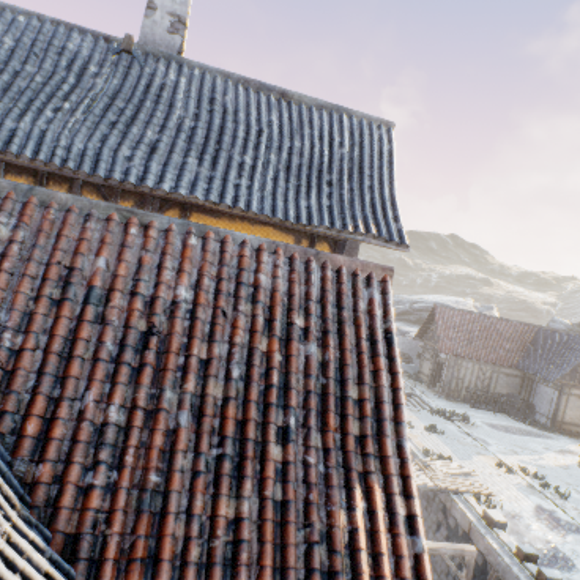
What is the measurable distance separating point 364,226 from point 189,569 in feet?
23.9

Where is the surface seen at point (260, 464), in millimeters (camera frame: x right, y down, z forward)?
(-278, 1681, 4774)

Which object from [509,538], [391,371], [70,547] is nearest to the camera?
[70,547]

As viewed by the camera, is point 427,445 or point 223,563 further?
point 427,445

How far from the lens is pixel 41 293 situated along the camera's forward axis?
5.05m

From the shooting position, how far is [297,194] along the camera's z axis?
9992 millimetres

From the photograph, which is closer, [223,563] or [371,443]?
[223,563]

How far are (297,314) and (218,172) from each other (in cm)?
465

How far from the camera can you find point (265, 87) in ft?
37.7

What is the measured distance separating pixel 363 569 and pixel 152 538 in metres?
1.88

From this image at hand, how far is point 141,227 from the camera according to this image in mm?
5934

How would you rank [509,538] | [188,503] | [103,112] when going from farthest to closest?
[509,538]
[103,112]
[188,503]

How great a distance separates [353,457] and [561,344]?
31.8m

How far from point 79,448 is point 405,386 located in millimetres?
32197

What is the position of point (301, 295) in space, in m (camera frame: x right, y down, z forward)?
(0.15, 0.08, 6.10)

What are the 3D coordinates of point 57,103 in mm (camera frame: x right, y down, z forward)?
(-4225, -3377, 9398)

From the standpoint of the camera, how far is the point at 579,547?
46.5 feet

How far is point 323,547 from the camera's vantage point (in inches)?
176

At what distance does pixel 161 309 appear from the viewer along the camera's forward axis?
5357 millimetres

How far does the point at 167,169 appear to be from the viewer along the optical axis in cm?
911

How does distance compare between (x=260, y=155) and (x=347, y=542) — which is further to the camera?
(x=260, y=155)

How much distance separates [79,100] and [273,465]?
26.5 ft

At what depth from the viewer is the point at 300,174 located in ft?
34.2
